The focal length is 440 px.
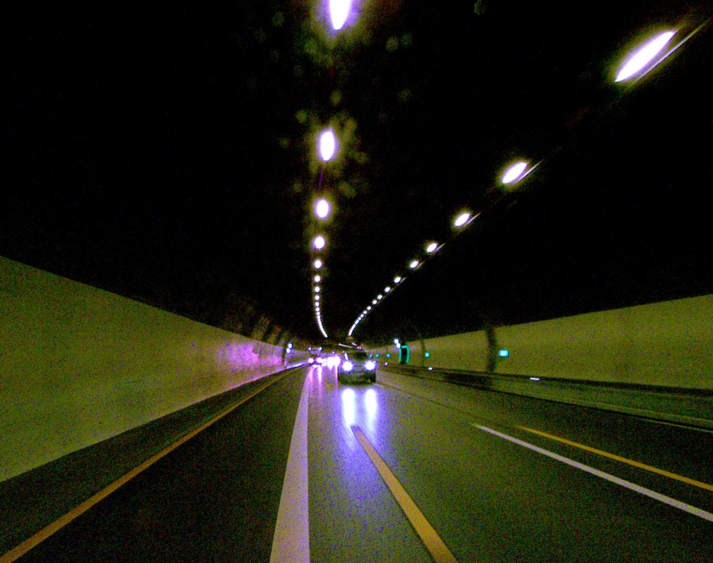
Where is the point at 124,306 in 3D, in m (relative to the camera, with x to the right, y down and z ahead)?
(-5.20, 0.51, 9.21)

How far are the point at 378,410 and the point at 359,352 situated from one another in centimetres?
1559

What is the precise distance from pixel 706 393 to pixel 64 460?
16.4 m

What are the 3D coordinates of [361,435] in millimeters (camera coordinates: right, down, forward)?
(69, 3173, 8731)

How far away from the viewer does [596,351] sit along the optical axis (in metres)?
20.3

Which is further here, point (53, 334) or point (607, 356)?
point (607, 356)

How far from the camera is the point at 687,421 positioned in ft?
28.7

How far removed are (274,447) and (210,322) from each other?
10.4m

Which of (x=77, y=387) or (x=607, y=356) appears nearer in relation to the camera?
(x=77, y=387)

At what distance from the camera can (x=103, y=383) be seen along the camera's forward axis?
825 cm

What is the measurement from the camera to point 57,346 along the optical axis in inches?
267

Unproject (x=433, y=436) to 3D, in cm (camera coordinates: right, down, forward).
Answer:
(147, 304, 841)

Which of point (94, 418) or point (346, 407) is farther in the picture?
point (346, 407)

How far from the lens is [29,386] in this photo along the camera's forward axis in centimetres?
596

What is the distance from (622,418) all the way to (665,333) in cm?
825

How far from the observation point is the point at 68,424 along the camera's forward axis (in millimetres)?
6738

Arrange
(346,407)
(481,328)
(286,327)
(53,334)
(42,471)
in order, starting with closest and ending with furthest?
(42,471), (53,334), (346,407), (481,328), (286,327)

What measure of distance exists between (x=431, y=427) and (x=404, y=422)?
34.4 inches

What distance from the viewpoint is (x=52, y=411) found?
638 cm

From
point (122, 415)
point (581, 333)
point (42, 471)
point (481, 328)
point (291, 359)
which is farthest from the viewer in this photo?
point (291, 359)

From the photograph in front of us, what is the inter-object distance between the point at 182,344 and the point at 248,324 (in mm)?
11695

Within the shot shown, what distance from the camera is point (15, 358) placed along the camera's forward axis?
5717 mm

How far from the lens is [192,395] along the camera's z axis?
571 inches
